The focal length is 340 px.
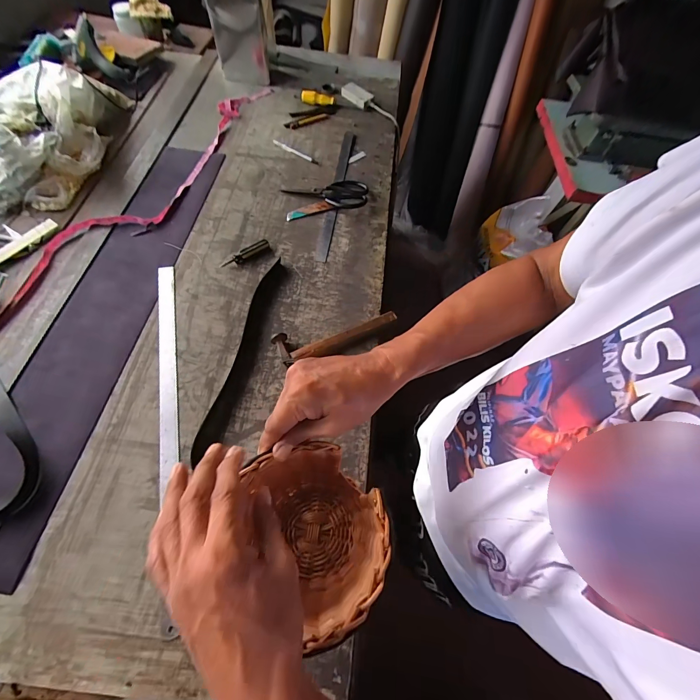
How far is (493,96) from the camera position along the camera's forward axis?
4.680 feet

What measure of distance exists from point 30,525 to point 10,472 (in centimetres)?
8.6

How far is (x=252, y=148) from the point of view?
0.940m

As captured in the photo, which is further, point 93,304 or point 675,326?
point 93,304

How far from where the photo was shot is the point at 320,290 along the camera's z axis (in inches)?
28.17

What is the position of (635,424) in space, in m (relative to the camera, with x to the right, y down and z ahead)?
(0.166, 0.044, 0.196)

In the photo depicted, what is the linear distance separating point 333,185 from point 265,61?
0.588 meters

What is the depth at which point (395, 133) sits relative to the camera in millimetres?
1009

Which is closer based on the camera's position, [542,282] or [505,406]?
[505,406]

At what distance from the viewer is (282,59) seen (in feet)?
3.724

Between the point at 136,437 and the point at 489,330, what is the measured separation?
1.863 ft

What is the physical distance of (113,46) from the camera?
1032 millimetres

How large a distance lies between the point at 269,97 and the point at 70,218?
2.212 ft

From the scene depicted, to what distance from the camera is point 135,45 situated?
3.446 feet

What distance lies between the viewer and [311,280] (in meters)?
0.727

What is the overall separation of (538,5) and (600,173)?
0.812m

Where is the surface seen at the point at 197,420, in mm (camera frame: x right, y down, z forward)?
(-262, 121, 578)

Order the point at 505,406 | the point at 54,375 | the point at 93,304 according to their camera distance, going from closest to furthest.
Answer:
the point at 505,406 < the point at 54,375 < the point at 93,304

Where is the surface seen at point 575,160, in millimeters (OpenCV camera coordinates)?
(750, -629, 1115)

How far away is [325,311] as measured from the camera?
27.23 inches

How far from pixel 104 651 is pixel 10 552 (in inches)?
7.75

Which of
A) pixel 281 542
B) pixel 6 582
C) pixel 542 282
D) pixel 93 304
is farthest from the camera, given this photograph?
pixel 93 304

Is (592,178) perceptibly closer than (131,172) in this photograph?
No
